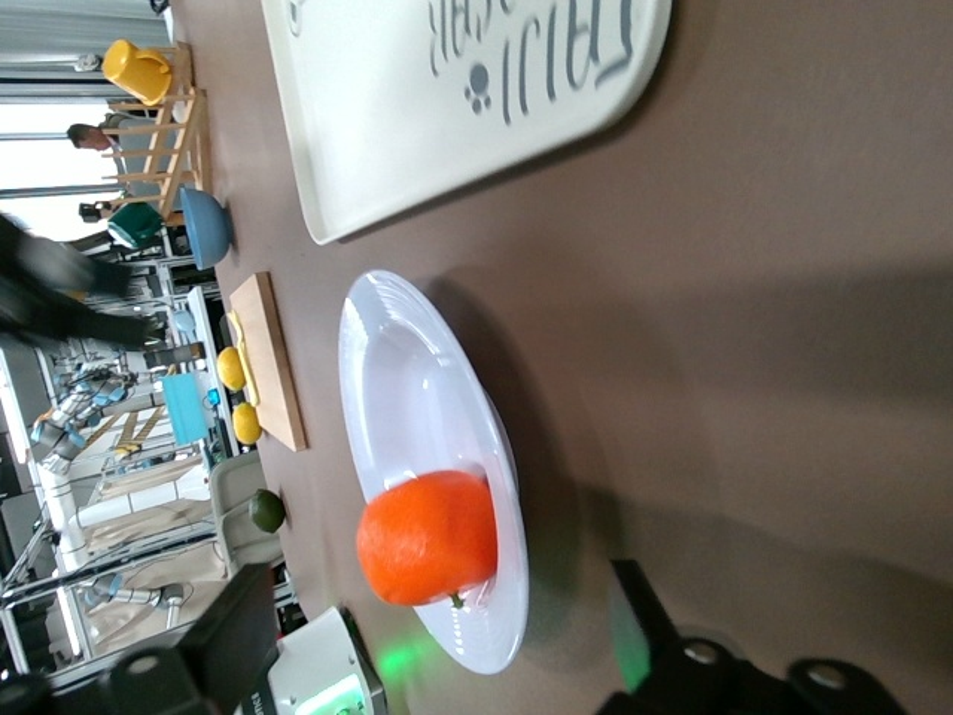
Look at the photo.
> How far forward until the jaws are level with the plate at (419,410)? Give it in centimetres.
19.7 cm
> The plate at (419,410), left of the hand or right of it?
Left
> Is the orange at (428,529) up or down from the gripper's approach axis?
Down
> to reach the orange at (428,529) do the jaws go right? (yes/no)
No
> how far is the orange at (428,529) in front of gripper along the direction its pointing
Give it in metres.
0.091 m
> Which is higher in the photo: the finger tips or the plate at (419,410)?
The plate at (419,410)
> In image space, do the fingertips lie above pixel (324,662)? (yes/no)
Yes
